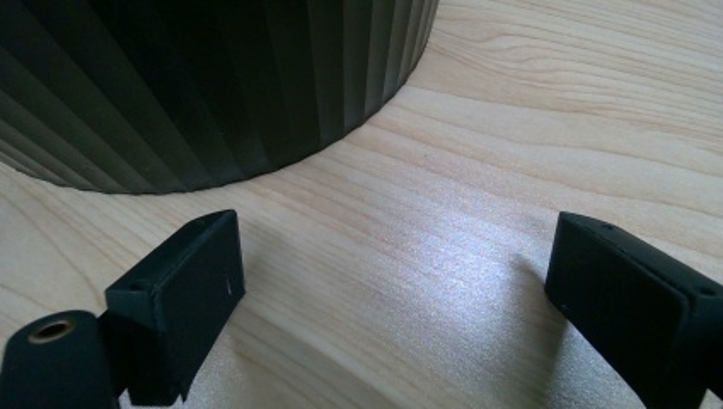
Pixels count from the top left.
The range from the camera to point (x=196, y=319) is 3 inches.
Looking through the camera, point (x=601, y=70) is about 5 inches away.
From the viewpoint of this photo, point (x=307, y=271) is 4 inches away.
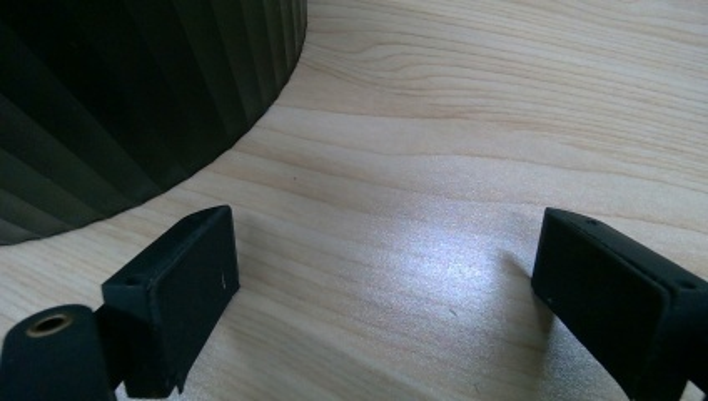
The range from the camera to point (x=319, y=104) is 5 inches.
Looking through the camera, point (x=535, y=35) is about 6 inches away.
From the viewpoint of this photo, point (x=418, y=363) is 4 inches away.
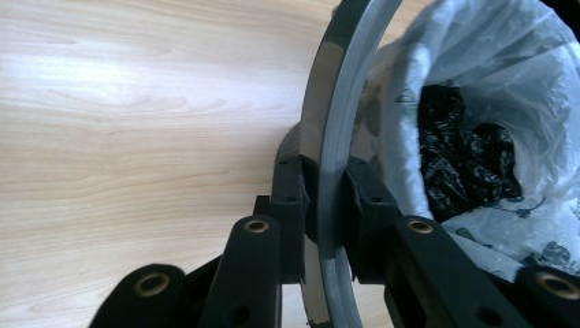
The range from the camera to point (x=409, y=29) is 8 inches.
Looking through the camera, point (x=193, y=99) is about 15 inches away.
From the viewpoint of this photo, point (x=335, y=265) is 4 inches away.
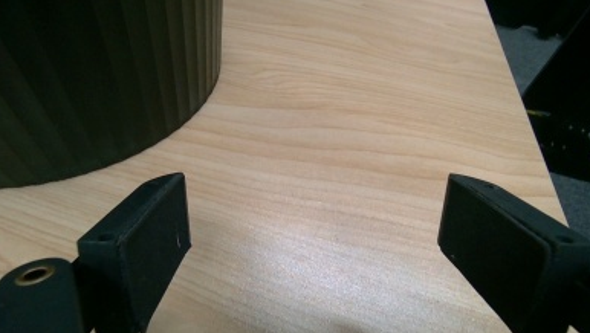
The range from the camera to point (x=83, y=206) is 5 inches.
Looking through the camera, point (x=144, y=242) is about 3 inches away.
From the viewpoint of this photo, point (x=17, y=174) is 5 inches away.
